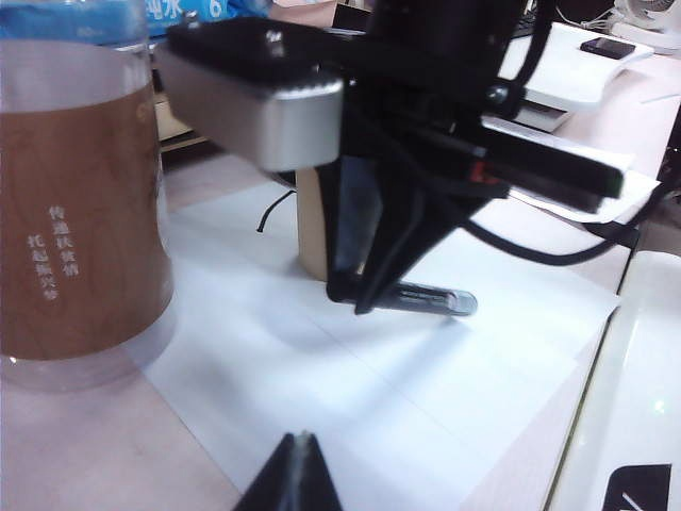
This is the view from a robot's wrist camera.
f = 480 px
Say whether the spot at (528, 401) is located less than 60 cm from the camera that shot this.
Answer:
Yes
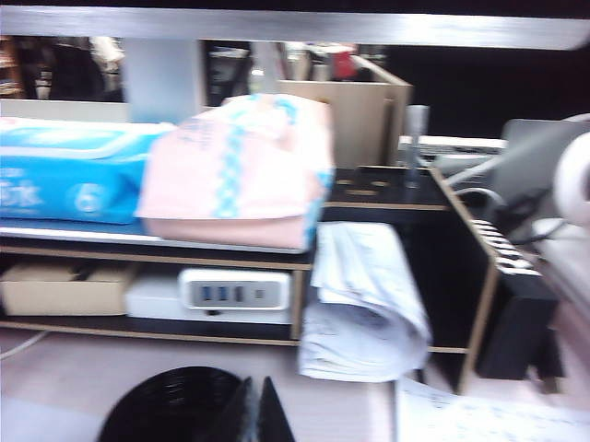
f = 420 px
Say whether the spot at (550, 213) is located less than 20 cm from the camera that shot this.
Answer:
No
